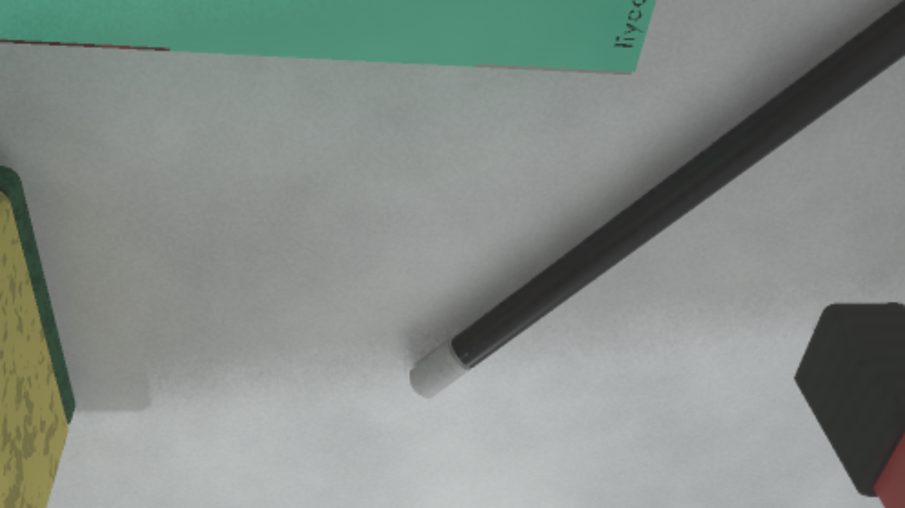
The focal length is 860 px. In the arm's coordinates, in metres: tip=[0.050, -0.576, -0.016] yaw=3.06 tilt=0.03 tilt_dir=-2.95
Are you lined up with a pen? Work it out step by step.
Pen: at (723, 161)
Going straight down, the gripper lands at: (334, 84)
Offset right in the image ≈ 0.069 m
Offset up in the image ≈ -0.013 m
Image right, in the arm's axes = (cos(yaw), sin(yaw)) = (cos(3.06), sin(3.06)) = (-0.997, 0.082)
Image up, in the arm's axes = (-sin(yaw), cos(yaw)) = (-0.082, -0.997)
Move = offset right × image right + offset up × image up = 0.069 × (-0.997, 0.082) + (-0.013) × (-0.082, -0.997) = (-0.068, 0.019) m
Goal = tip + move = (0.050, -0.576) + (-0.068, 0.019) = (-0.018, -0.557) m
Length of the move = √((-0.068)² + 0.019²) = 0.071 m
Lined up (within 0.02 m)? 0.071 ≥ 0.02, so no
